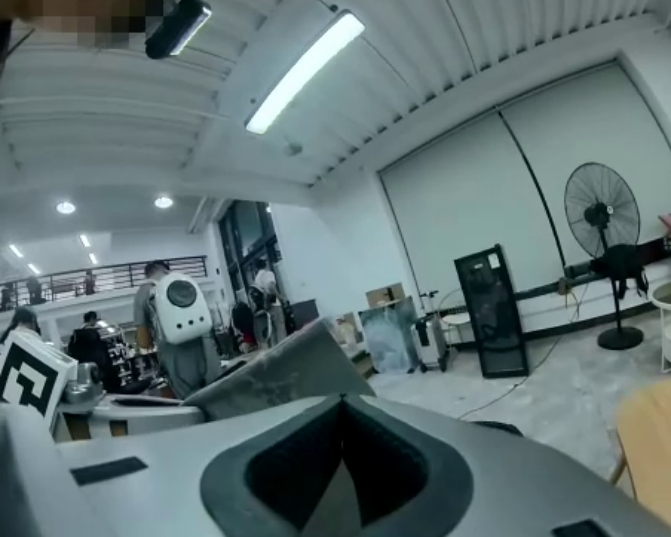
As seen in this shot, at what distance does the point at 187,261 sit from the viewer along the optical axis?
6374 mm

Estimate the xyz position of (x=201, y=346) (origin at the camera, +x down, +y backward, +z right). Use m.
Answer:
(0.519, -1.349, -0.924)

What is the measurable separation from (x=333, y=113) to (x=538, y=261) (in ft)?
9.23

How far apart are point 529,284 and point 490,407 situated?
1619mm

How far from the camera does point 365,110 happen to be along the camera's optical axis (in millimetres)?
2326

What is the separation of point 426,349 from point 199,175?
3239 millimetres

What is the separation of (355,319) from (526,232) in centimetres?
260.4

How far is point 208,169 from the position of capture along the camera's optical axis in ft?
8.16

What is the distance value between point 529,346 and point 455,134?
103.41 inches

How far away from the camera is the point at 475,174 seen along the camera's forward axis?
7.620 feet

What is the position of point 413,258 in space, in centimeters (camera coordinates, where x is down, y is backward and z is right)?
(-14.0, -295.1, 106.2)

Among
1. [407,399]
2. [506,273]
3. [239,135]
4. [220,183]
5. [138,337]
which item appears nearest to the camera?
[138,337]

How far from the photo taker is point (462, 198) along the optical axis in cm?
246.3

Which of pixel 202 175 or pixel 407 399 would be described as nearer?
pixel 407 399

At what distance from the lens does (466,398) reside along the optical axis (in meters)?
1.40

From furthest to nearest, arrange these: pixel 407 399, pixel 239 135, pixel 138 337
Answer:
pixel 239 135, pixel 407 399, pixel 138 337

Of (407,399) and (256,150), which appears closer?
(407,399)

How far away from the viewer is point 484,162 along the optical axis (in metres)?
2.23

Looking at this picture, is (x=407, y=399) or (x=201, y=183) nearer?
(x=407, y=399)

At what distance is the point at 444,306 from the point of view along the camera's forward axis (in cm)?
270.3

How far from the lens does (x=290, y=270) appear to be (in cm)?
444.4

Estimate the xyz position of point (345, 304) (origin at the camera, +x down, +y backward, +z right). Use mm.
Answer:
(589, -3575, 156)

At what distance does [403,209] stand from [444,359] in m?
2.01
